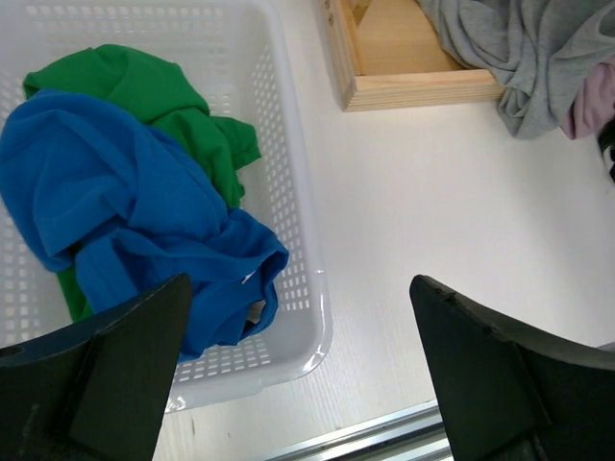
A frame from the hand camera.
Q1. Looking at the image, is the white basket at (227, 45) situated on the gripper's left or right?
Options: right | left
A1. left

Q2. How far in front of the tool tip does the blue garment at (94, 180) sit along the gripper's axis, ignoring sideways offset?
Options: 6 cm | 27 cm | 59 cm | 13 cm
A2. 13 cm

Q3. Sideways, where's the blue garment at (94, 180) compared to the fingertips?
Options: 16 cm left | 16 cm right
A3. 16 cm left

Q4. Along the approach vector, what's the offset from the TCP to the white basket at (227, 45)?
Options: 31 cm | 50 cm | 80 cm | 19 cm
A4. 31 cm

